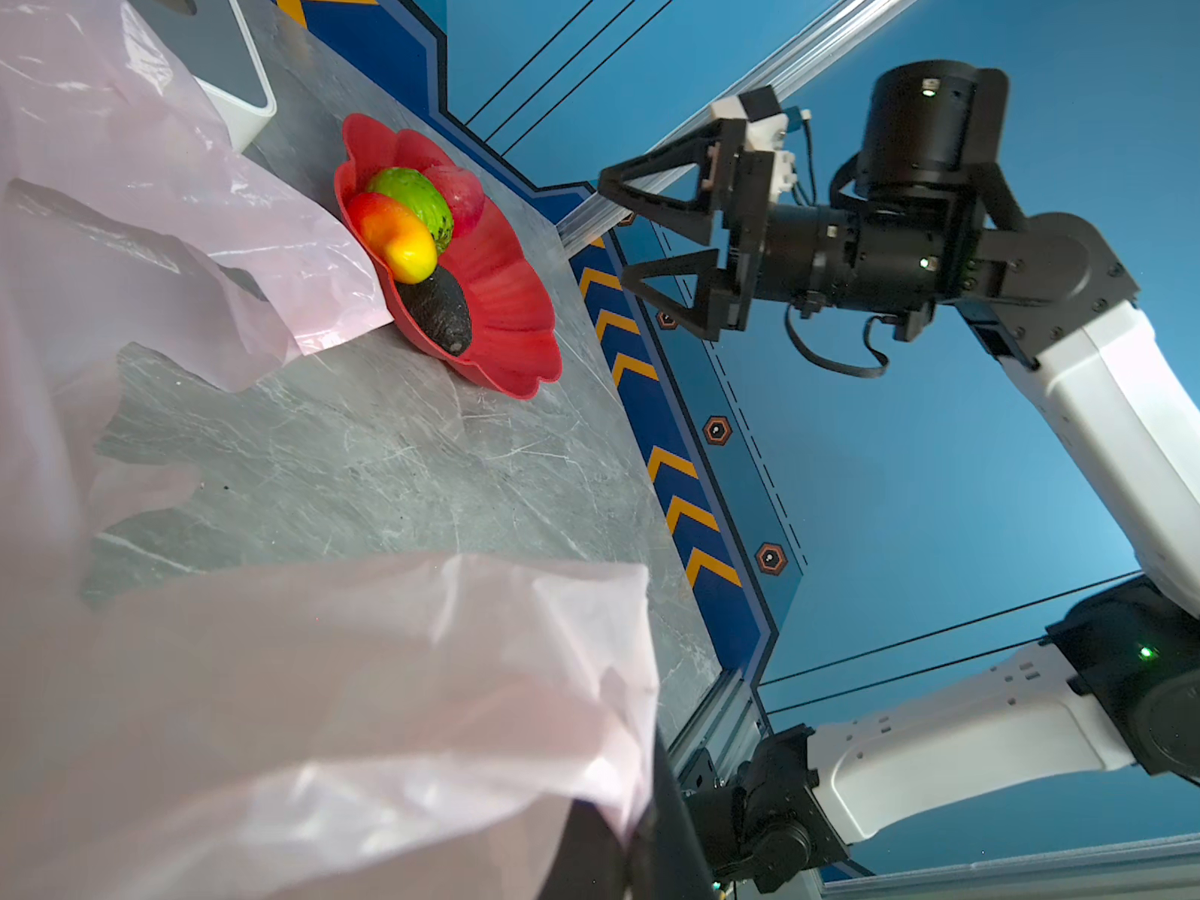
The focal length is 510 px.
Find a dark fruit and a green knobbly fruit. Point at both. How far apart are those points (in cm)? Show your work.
Dark fruit: pixel (437, 305), depth ≈ 38.2 cm
Green knobbly fruit: pixel (397, 183), depth ≈ 39.8 cm
Offset in the image plane ≈ 10.1 cm
Depth offset = 39.8 − 38.2 = 1.6 cm
Distance = √(offset in the image plane² + depth offset²) = √(10.1² + 1.6²) = 10.2 cm
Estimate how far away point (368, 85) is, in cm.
53.0
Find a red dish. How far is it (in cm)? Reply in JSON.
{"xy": [507, 362], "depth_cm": 50.9}
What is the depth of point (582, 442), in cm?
61.5
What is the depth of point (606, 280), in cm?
88.1
